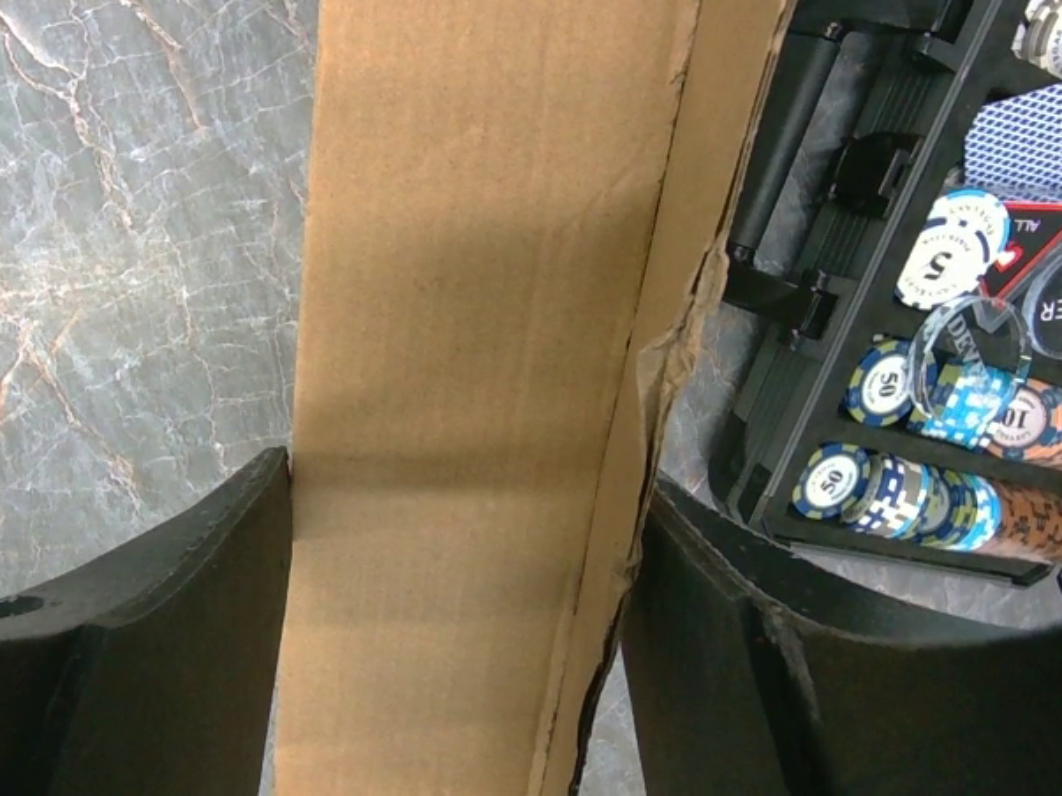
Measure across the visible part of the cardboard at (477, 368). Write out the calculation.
Actual size: about 6.5 cm
Endpoints: (297, 357), (679, 382)
Size in pixels = sqrt((679 - 297)^2 + (382 - 357)^2) = 383 px
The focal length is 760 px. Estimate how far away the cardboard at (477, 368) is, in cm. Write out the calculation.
Distance from the camera = focal length * actual size / size in pixels = 760 * 6.5 / 383 = 12.9 cm
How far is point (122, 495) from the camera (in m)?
0.323
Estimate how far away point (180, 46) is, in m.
0.273
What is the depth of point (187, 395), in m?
0.316
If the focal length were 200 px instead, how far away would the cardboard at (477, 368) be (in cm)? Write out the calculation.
Distance from the camera = focal length * actual size / size in pixels = 200 * 6.5 / 383 = 3.4 cm
